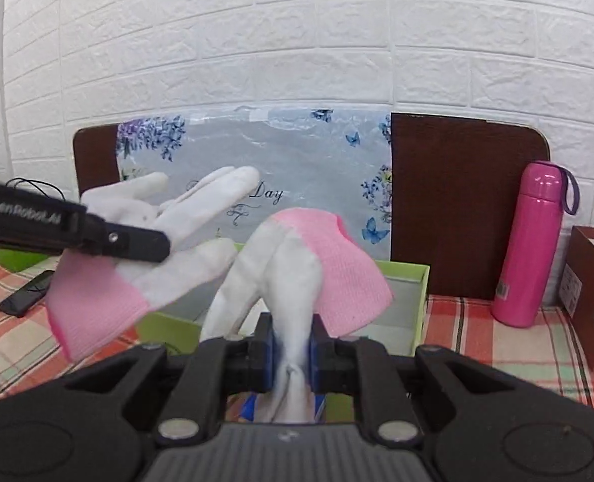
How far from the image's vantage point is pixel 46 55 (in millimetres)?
653

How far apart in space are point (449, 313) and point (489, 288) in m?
0.085

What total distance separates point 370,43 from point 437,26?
9.5cm

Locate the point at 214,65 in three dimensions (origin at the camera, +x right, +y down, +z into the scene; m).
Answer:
(-0.128, -0.274, 0.528)

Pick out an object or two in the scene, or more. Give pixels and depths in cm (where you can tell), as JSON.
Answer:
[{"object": "pink bottle", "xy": [531, 246], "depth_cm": 37.4}, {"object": "pink cuff", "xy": [349, 279]}, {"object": "plaid tablecloth", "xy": [538, 357], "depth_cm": 34.1}, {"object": "phone", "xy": [27, 291], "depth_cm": 51.7}]

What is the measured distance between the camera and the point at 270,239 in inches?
5.93

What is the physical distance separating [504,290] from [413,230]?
0.148 meters

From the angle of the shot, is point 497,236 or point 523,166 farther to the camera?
point 497,236

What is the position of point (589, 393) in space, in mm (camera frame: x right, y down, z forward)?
(303, 160, 275)

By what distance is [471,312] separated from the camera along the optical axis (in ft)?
1.439

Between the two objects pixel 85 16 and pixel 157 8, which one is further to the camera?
pixel 85 16

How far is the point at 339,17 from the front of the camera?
0.441 m

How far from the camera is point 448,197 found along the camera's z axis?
0.457 m

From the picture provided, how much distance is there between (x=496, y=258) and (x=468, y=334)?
0.403 ft

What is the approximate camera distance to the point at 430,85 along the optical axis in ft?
1.428

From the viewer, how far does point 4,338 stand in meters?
0.406

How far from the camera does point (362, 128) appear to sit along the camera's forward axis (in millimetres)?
466

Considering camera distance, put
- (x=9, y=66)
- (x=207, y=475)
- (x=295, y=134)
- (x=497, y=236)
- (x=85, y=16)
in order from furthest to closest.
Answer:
(x=9, y=66) → (x=85, y=16) → (x=295, y=134) → (x=497, y=236) → (x=207, y=475)
